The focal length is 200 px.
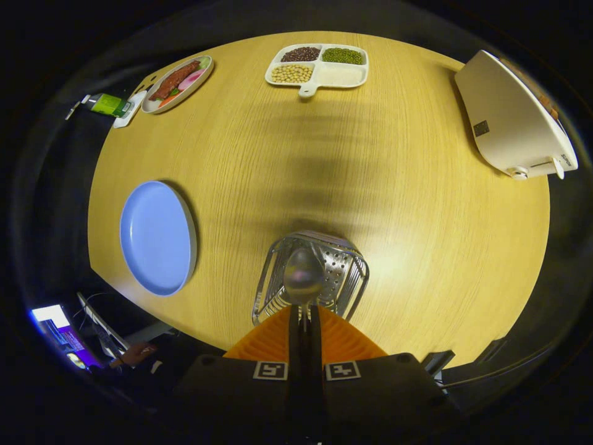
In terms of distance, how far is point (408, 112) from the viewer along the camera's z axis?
0.20m

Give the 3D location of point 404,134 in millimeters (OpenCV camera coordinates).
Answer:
(132, -129, 205)

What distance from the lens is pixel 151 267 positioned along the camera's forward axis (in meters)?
0.30

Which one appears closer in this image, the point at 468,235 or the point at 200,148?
the point at 468,235

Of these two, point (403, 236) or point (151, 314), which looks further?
point (151, 314)

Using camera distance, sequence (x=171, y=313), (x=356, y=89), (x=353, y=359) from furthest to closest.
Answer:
(x=171, y=313) → (x=356, y=89) → (x=353, y=359)

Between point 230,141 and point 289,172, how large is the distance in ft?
0.36

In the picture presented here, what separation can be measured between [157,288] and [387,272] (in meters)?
0.38

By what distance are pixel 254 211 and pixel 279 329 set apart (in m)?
0.18

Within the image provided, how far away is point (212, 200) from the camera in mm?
268

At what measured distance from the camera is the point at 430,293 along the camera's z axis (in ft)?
0.66

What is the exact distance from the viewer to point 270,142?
0.25 metres

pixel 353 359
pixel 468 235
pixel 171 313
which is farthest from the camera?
pixel 171 313

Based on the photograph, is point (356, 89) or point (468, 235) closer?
point (468, 235)

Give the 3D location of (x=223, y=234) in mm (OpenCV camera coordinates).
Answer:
(-101, 18, 265)

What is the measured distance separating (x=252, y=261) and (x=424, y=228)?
219 millimetres

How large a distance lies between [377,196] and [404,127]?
11.5 centimetres

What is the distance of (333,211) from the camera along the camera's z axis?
0.23m

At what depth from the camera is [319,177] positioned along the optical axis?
0.23 m

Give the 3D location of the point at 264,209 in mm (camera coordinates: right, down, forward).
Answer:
(-41, -18, 250)

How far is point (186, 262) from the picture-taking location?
27.1 cm

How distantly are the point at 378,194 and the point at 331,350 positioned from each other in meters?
0.19

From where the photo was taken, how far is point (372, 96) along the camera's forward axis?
21.2cm
